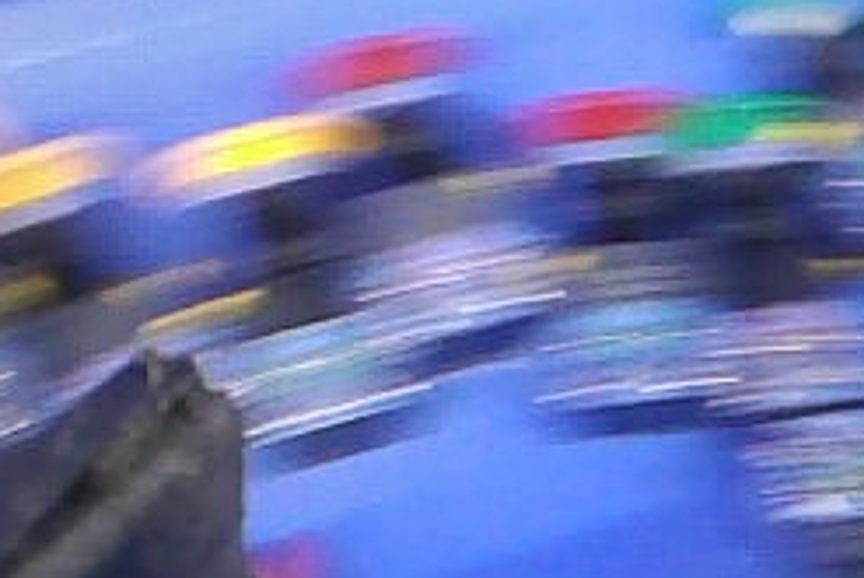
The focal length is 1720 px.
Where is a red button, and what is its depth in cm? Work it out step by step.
Position in the image: (400, 57)
Edge pixels: (291, 80), (465, 43)
Size in the image = √((465 - 291)² + (80 - 43)²) = 178 px
True size ≈ 4.5 cm
Distance = focal length · true size / size in the image = 1720 · 4.5 / 178 = 43.5 cm
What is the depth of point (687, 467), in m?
0.396
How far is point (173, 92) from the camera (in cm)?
42.8
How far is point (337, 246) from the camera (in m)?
0.387
